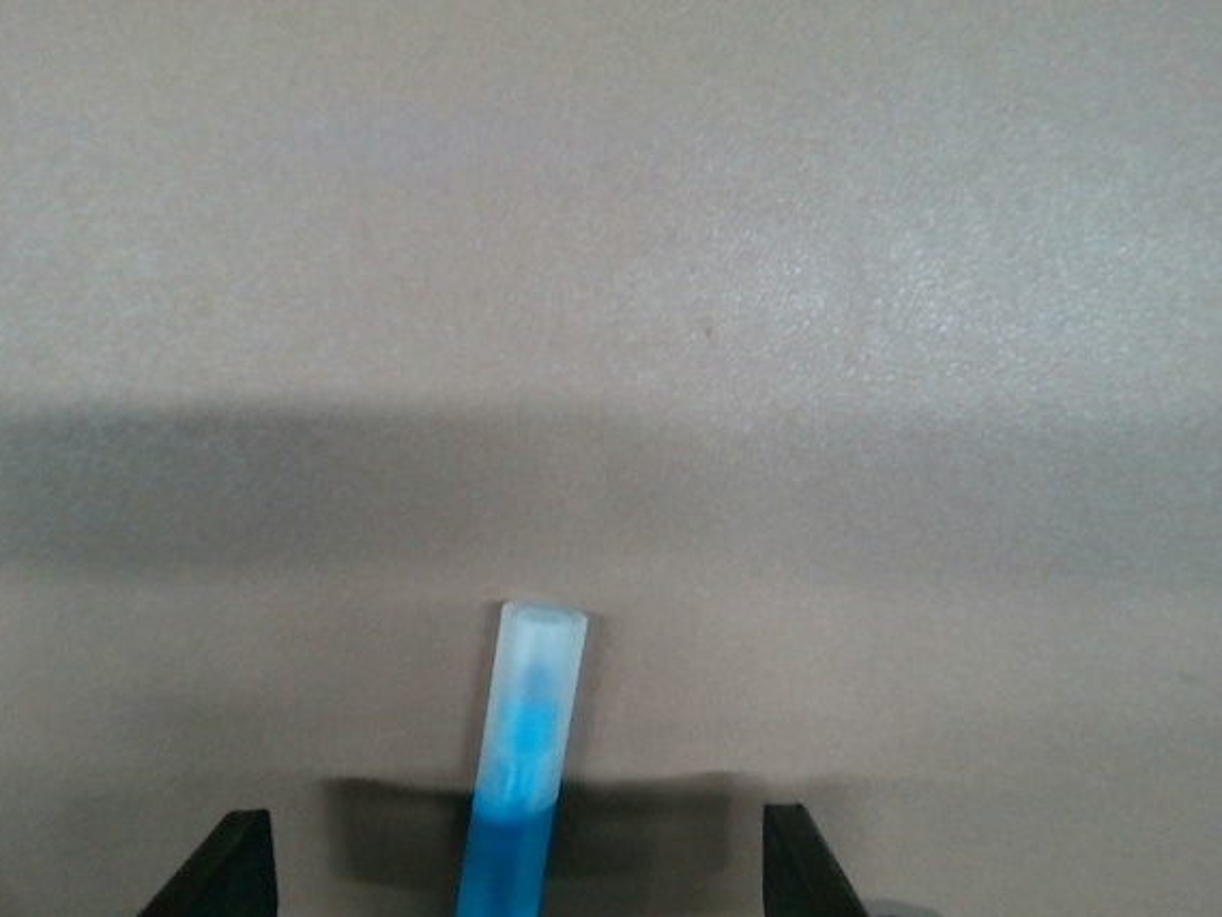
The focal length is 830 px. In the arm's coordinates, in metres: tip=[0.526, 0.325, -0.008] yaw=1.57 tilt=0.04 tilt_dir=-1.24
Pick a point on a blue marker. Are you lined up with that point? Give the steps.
Blue marker: at (522, 827)
Going straight down, the gripper lands at: (519, 821)
Offset right in the image ≈ 0.002 m
Offset up in the image ≈ 0.006 m
Image right, in the arm's axes = (cos(yaw), sin(yaw)) = (cos(1.57), sin(1.57)) = (0.001, 1.000)
Image up, in the arm's axes = (-sin(yaw), cos(yaw)) = (-1.000, 0.001)
Move = offset right × image right + offset up × image up = 0.002 × (0.001, 1.000) + 0.006 × (-1.000, 0.001) = (-0.006, 0.002) m
New position = tip + move = (0.526, 0.325) + (-0.006, 0.002) = (0.520, 0.327) m
Length of the move = √((-0.006)² + 0.002²) = 0.006 m
Lined up (within 0.02 m)? 0.006 < 0.02, so yes
